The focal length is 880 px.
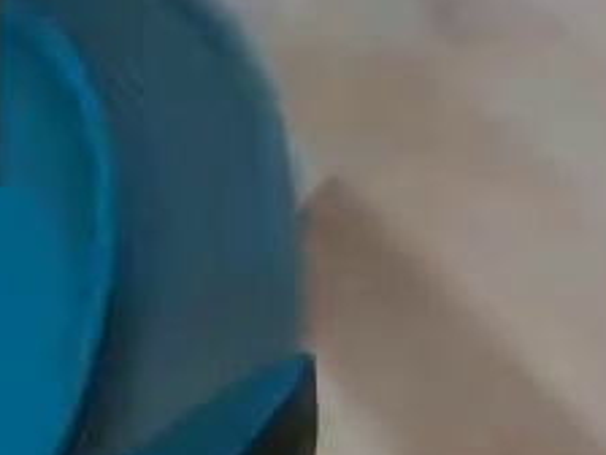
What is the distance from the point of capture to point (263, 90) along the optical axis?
0.296 m

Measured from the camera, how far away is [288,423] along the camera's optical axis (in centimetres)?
8.8

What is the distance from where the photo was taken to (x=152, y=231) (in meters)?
0.294

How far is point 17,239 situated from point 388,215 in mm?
146

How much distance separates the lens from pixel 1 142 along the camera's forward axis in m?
0.354

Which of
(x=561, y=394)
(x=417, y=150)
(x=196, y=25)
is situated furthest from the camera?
(x=196, y=25)

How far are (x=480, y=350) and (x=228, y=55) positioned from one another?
0.141 m

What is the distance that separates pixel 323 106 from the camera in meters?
0.282

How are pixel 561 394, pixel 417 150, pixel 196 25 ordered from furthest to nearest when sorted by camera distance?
pixel 196 25 > pixel 417 150 > pixel 561 394

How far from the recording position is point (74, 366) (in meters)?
0.287

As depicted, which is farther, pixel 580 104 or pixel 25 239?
pixel 25 239

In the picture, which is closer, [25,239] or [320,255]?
[320,255]

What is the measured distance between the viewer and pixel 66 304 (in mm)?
304

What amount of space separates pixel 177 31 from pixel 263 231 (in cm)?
9.3

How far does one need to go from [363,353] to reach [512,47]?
98 millimetres

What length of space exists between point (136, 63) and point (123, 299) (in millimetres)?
89

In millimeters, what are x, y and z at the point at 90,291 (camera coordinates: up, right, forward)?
(-21, -67, 296)

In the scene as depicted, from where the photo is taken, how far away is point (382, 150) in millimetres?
265

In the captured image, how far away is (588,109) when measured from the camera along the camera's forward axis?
0.232 m

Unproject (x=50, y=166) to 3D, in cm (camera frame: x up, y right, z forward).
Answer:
(2.2, -8.9, 33.1)

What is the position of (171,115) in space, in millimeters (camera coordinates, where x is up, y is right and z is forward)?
(38, -43, 309)

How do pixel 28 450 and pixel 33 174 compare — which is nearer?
pixel 28 450

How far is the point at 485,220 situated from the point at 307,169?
0.211 ft
